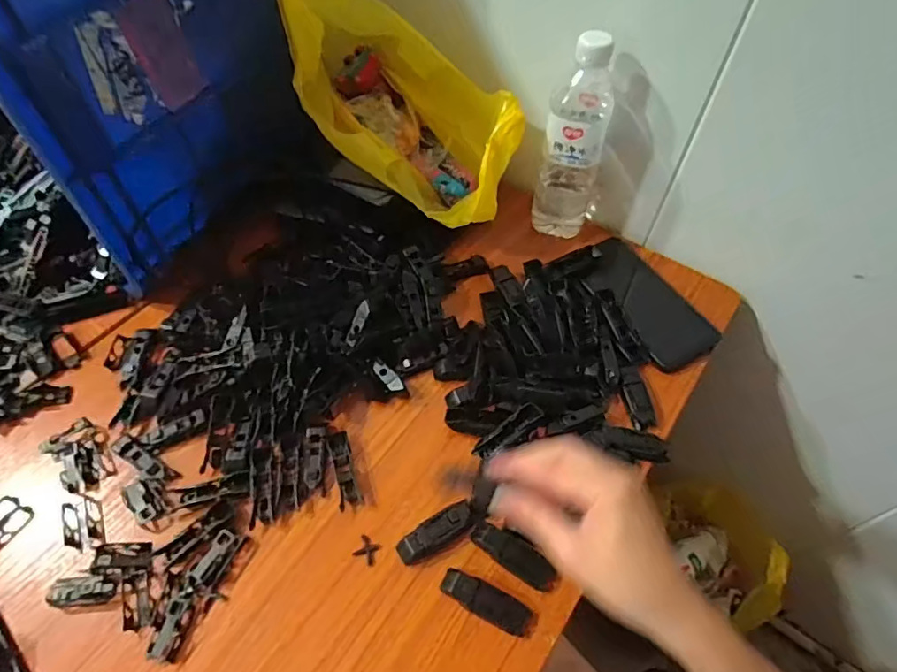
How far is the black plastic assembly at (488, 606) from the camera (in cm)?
38.9
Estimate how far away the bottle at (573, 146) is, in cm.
53.6
